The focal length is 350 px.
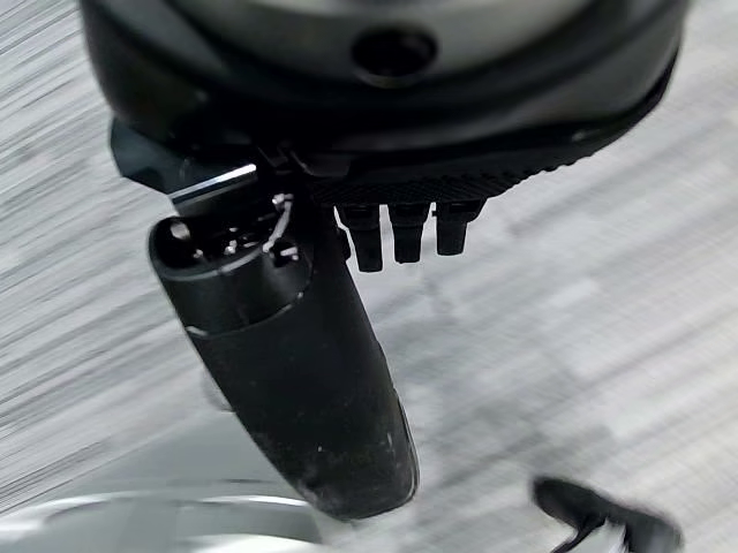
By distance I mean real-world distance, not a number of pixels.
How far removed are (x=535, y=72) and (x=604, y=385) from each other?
0.70m

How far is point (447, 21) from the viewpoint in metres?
0.04

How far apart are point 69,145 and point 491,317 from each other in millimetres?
916

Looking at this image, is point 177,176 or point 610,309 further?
point 610,309

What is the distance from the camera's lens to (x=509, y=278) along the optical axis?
61.8cm

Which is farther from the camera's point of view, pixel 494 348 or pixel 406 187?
pixel 494 348

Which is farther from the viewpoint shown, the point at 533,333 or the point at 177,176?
the point at 533,333

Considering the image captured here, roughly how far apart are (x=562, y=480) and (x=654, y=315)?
1.061 feet

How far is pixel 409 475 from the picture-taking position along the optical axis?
108 millimetres

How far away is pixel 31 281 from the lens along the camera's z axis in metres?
0.69

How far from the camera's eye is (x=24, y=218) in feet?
2.33

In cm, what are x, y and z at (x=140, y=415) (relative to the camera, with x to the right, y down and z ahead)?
(-41.3, 23.1, 62.9)

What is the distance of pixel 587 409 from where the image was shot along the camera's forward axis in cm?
59.2

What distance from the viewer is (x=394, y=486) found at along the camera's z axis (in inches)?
4.02

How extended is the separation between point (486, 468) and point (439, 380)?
164 millimetres

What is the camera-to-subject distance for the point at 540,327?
1.996 feet

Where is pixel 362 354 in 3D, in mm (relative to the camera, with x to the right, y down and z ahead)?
(-1, 16, 81)

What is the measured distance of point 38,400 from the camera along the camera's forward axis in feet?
2.16

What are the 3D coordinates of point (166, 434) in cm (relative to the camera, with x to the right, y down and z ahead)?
(-35.6, 26.0, 61.4)

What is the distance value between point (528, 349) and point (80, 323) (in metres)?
0.84

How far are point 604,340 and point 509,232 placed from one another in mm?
246
